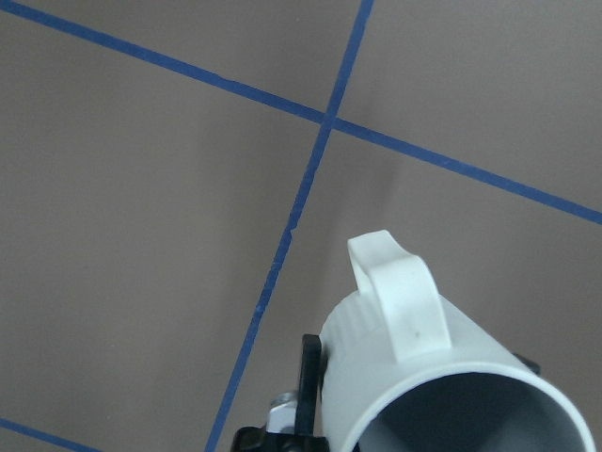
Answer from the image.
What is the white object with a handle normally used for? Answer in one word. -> Drinking
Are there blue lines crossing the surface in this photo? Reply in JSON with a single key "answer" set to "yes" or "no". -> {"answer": "yes"}
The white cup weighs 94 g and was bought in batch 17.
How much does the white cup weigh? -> The white cup weighs 94 g.
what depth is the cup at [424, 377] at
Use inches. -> 5.2 inches
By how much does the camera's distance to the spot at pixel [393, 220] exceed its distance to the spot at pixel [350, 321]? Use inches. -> 8.3 inches
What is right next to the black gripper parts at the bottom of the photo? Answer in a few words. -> A white cup
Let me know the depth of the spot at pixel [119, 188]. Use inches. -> 15.5 inches
